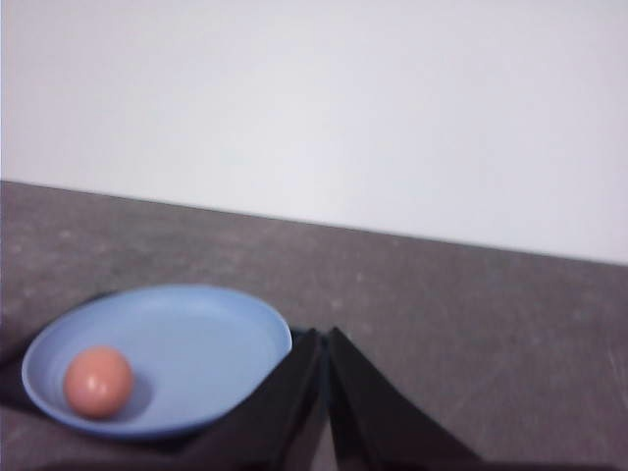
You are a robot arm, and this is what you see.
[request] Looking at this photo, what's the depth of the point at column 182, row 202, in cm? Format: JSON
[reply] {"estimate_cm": 80.3}
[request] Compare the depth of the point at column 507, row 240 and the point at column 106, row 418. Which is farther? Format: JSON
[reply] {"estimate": "point at column 507, row 240"}
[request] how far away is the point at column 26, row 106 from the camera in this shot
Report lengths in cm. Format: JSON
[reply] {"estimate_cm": 79.2}
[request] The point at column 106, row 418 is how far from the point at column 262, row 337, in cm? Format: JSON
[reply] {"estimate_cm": 13.8}
